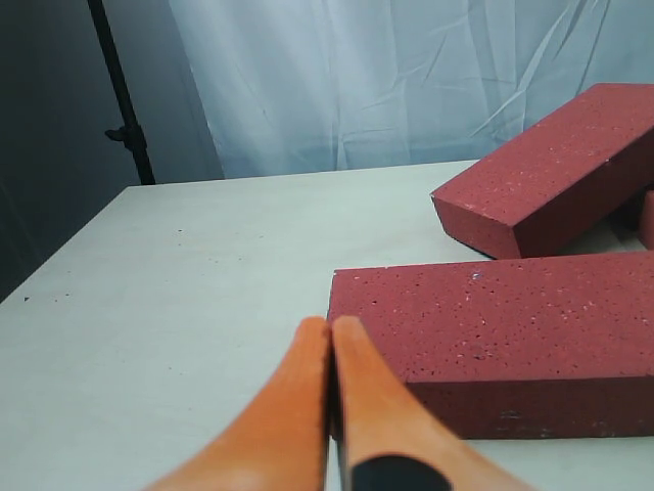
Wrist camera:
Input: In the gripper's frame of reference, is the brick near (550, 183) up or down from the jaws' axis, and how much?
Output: down 4.9 cm
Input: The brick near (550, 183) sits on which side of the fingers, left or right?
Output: right
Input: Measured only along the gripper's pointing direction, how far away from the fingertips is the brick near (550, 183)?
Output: roughly 31.6 cm
